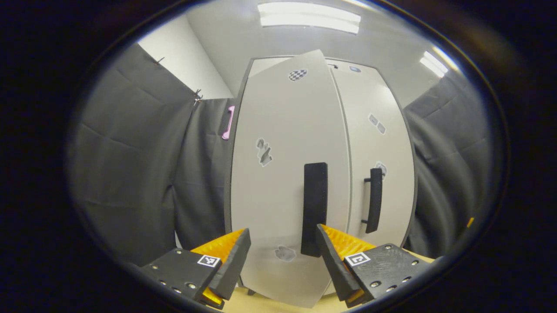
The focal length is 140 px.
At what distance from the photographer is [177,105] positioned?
865 mm

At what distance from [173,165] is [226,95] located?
2385mm

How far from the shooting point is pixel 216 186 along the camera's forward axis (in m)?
0.833

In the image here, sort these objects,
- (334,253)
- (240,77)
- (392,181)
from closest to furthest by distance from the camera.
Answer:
(334,253)
(392,181)
(240,77)

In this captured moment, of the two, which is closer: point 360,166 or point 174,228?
point 360,166

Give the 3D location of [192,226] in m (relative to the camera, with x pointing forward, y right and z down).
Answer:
(0.718, -0.603, 0.538)

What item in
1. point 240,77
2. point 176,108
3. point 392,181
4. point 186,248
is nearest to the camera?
point 392,181

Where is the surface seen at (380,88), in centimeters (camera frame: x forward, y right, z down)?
(34.1, 37.4, -29.2)

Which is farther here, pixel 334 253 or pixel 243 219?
pixel 243 219

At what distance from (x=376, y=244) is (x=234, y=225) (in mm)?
364

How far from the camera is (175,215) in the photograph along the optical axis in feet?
2.333

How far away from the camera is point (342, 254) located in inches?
2.95

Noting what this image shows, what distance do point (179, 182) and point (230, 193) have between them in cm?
76.7

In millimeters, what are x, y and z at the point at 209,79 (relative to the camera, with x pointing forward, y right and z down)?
(1774, -1172, -1524)

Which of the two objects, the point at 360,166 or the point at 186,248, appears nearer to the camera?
the point at 360,166

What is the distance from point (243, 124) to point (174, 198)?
878 millimetres

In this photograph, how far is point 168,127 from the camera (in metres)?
0.786

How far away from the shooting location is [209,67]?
1700 millimetres

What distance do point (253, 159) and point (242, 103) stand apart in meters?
0.203

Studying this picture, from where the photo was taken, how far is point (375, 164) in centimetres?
27.2

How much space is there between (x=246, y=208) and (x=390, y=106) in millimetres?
546

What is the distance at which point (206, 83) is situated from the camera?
1.707m

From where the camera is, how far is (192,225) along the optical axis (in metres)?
0.722
